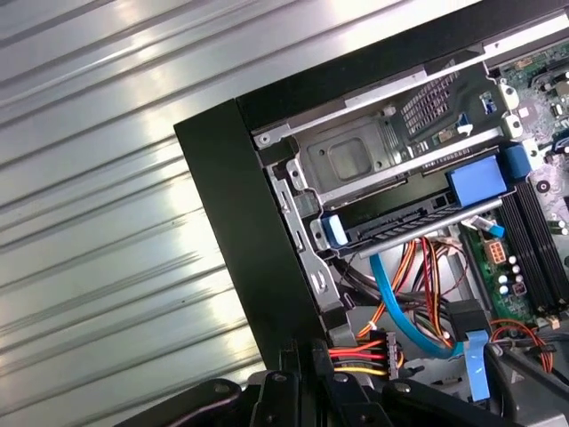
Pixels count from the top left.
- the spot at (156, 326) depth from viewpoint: 14.2 in.
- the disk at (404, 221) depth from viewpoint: 7.9 in.
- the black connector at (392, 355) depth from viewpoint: 6.8 in.
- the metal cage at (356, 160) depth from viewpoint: 13.7 in.
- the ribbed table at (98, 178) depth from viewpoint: 14.3 in.
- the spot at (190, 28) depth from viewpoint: 14.0 in.
